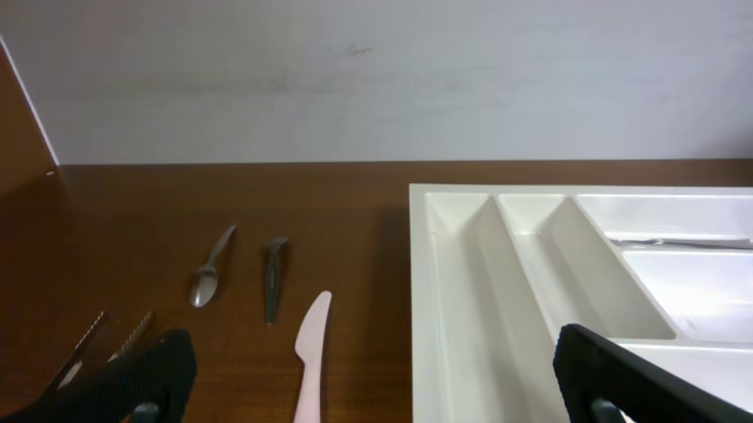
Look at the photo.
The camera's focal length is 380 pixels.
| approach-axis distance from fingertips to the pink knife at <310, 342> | 6 inches |
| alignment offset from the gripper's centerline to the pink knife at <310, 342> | left 2 inches, then down 6 inches |
